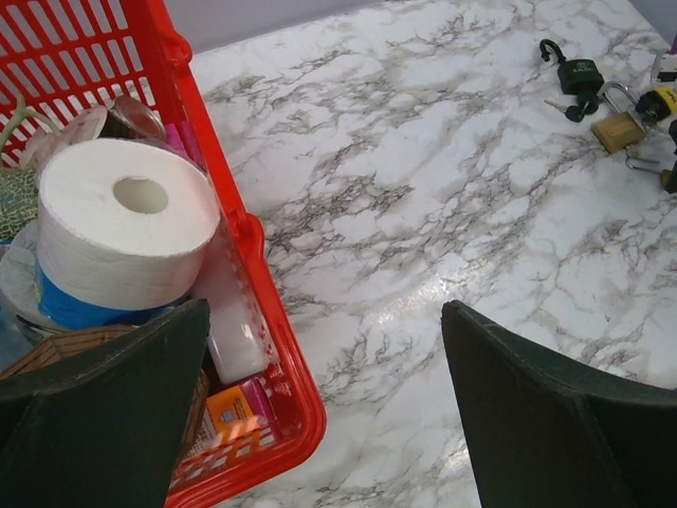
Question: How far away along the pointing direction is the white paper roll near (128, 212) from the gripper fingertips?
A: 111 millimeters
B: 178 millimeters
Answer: A

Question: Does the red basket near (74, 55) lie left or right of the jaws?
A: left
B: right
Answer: A

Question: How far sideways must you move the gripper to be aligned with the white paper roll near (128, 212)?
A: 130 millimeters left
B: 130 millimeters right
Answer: A

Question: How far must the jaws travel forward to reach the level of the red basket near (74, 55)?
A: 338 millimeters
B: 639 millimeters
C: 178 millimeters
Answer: A

